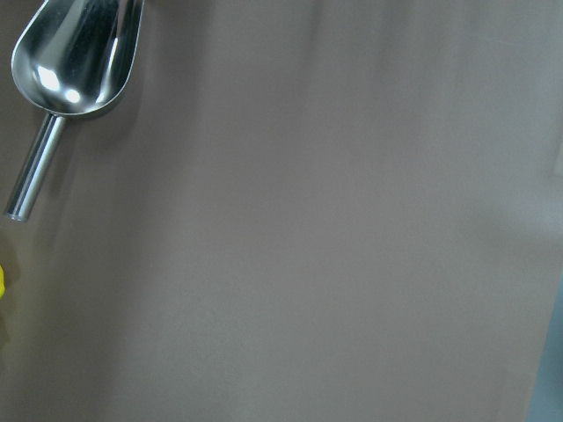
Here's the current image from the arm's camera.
1. Work out how far the surface at (450, 126) is from the camera's viewpoint. Use centimeters.
40.6 cm.
2. Could you estimate how far the surface at (61, 175) is from the camera (centimeters)?
38.9 cm.
3. What depth would a depth sensor at the camera report for the surface at (60, 320) (centimeters)?
39.7 cm.
4. How far is the surface at (313, 239) to the surface at (61, 175) (centimeters)?
25.1 cm.
5. Not the pixel distance, the real one: how far is the surface at (182, 166) from the surface at (60, 320) (centimeters)?
19.3 cm.
